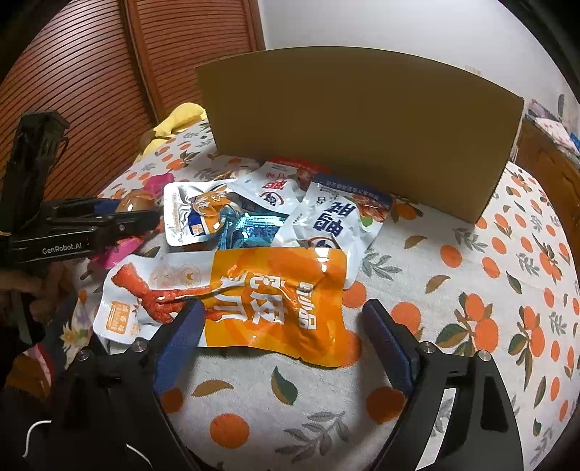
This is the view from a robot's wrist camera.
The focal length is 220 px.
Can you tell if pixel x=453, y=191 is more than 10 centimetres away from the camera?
yes
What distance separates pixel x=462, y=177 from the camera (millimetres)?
128 millimetres
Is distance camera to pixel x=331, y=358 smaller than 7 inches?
yes
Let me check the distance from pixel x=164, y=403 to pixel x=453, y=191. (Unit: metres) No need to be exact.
0.25 metres
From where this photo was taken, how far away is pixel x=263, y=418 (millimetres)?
86 millimetres
